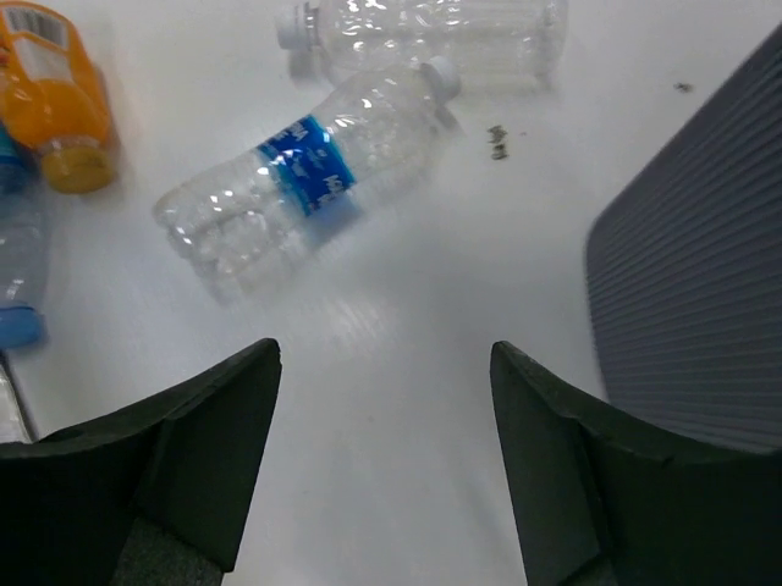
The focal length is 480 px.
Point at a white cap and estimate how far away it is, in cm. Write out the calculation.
Pixel: (438, 70)
Opposite edges: (432, 57), (453, 97)
Span in pixels = √((453 − 432)² + (97 − 57)²) = 45 px
Physical span ≈ 3.1 cm
Distance = focal length × physical span ÷ span in pixels = 480 × 3.1 ÷ 45 = 33.1 cm
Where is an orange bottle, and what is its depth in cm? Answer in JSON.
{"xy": [53, 100], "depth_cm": 31.0}
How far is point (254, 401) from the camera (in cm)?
12.4
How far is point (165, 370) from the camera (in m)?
0.33
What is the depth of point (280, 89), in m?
0.38
